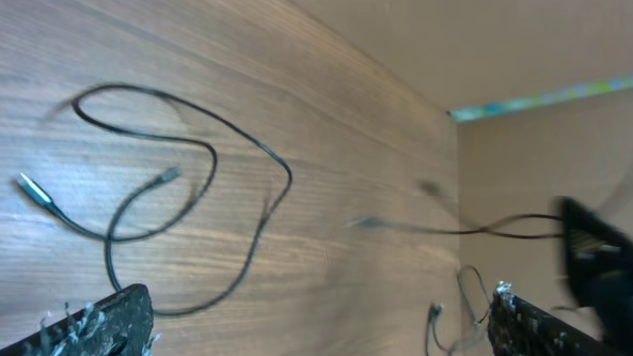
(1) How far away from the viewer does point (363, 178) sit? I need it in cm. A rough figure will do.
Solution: 66cm.
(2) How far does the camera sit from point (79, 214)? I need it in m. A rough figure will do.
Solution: 0.33m.
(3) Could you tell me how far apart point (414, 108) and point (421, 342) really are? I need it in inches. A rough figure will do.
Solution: 21in.
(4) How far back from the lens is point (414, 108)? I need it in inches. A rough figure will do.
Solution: 33in.
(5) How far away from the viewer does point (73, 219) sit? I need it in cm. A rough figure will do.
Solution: 33cm.
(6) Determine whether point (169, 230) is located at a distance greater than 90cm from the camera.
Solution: No.
